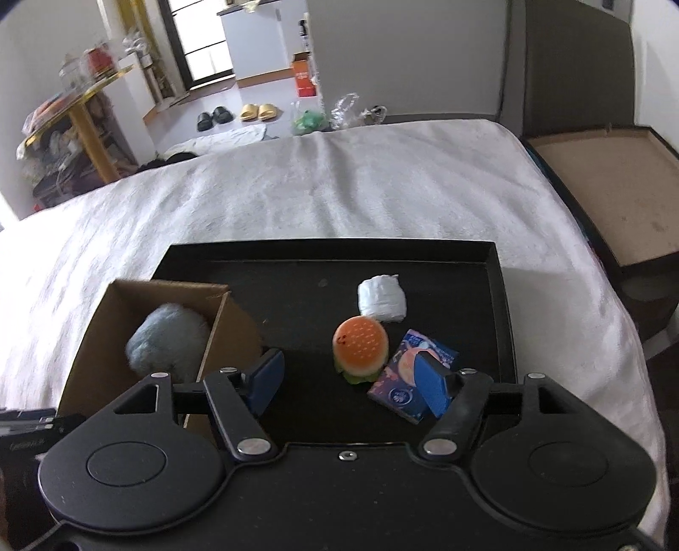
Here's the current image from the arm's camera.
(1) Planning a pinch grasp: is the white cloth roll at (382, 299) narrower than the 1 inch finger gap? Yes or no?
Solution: No
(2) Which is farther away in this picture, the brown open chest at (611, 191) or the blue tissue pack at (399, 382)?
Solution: The brown open chest
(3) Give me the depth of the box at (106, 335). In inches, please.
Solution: 9.5 inches
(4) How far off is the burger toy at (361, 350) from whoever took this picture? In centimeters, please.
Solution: 26.1 centimeters
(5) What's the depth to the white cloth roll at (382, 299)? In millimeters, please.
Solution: 290 millimeters
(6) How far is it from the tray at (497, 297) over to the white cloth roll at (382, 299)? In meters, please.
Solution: 0.118 meters
